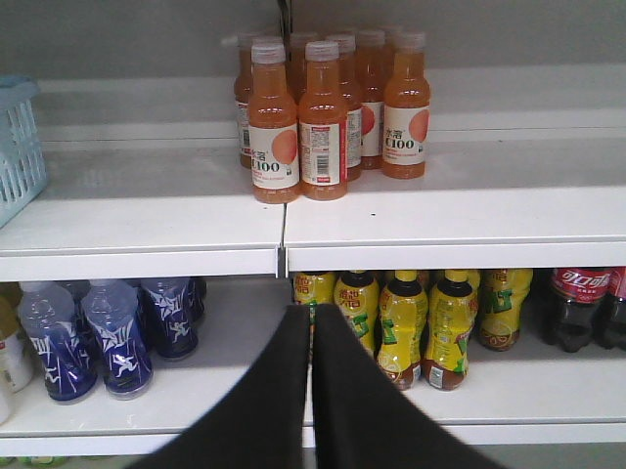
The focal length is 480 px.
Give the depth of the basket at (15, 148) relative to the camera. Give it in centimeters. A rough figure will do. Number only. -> 62
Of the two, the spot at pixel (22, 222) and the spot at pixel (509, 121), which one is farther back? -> spot at pixel (509, 121)
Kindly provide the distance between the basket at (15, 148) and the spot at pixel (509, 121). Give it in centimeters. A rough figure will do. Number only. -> 75
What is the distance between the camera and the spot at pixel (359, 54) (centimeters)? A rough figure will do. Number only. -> 67
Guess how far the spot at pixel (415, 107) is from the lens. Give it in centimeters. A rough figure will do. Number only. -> 66
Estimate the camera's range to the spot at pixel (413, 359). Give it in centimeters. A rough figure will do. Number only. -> 71
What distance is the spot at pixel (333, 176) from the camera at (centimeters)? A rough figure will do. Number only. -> 63
